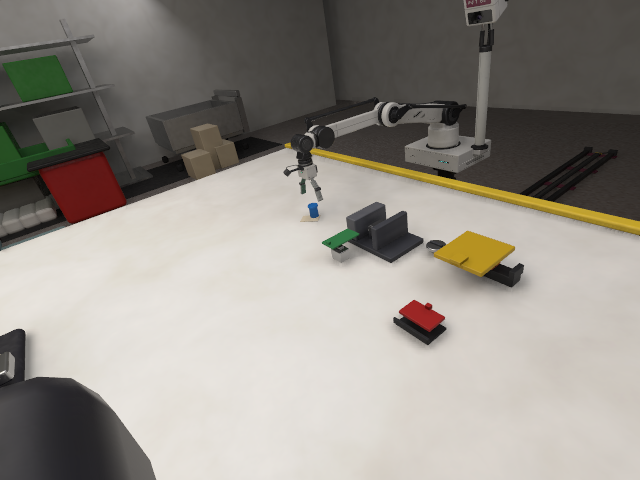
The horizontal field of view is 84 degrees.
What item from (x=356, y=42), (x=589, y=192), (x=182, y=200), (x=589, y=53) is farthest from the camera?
(x=356, y=42)

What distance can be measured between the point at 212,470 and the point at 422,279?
0.788 metres

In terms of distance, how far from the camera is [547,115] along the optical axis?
16.787 ft

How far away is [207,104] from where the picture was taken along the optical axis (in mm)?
6456

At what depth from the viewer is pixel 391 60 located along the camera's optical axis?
7188mm

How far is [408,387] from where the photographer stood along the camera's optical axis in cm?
84.3

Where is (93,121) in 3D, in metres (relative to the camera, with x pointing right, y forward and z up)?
(-3.630, 5.729, 1.899)

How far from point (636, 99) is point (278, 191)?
5086 millimetres

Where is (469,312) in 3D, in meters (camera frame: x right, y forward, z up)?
(0.425, 1.016, -0.206)

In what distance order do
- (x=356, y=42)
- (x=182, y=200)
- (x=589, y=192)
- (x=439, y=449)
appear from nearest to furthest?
(x=439, y=449), (x=182, y=200), (x=589, y=192), (x=356, y=42)

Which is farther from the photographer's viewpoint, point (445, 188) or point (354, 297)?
point (445, 188)

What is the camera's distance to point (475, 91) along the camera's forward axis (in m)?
6.084

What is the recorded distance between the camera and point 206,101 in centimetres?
643.0

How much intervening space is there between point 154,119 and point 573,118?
6020 mm

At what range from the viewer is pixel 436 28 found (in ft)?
20.227

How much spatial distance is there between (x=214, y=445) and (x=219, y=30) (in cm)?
718.2

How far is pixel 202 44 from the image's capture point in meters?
6.311

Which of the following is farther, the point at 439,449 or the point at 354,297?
the point at 354,297

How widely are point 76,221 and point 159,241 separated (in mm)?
3469

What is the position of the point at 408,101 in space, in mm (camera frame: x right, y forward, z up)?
(1802, 7278, 2819)

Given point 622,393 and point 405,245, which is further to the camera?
point 405,245

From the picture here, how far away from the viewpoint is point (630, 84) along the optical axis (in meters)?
4.473

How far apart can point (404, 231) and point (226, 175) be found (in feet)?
4.976
